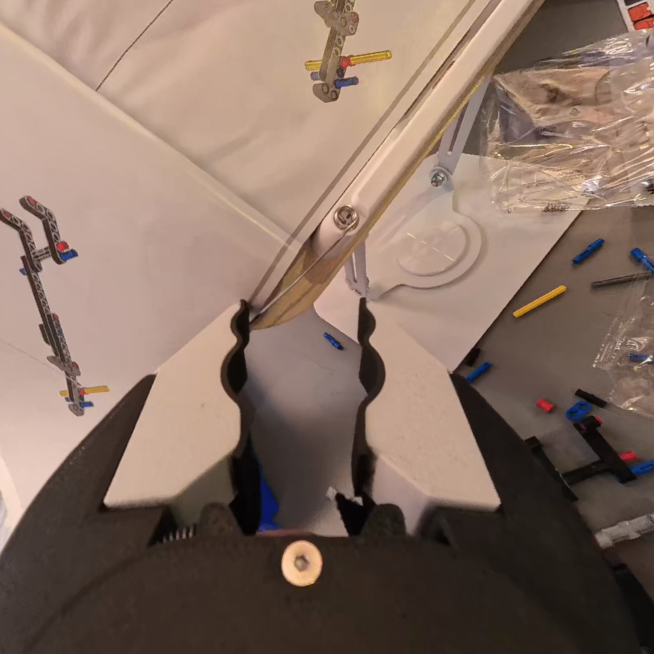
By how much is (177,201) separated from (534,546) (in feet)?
0.503

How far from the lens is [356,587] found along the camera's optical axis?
4.6 centimetres

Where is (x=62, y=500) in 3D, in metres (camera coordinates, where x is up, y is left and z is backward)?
(-0.033, 0.050, -0.057)

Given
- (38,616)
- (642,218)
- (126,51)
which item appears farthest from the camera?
(642,218)

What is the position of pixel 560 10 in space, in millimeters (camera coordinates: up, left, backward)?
(345, -252, -389)

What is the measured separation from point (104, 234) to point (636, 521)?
0.311 metres

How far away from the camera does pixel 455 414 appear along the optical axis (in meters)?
0.081

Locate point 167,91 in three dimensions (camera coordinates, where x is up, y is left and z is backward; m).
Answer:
(0.099, 0.068, -0.137)

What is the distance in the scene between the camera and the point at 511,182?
1.051 feet

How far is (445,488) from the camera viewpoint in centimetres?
6.4

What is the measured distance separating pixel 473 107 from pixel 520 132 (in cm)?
11.2

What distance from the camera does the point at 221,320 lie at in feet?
0.374

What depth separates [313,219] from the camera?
148 mm

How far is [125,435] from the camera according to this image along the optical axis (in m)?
0.070

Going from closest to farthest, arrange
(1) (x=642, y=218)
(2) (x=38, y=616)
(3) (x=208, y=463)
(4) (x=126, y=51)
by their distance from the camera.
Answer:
1. (2) (x=38, y=616)
2. (3) (x=208, y=463)
3. (4) (x=126, y=51)
4. (1) (x=642, y=218)

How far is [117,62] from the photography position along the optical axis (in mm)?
133

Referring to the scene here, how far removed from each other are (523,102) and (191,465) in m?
0.435

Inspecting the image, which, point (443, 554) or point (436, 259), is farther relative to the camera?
point (436, 259)

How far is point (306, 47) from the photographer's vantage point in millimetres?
150

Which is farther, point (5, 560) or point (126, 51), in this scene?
point (126, 51)

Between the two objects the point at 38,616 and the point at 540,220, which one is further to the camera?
the point at 540,220

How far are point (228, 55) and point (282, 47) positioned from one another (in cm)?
2.4

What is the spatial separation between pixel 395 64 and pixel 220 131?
0.283ft
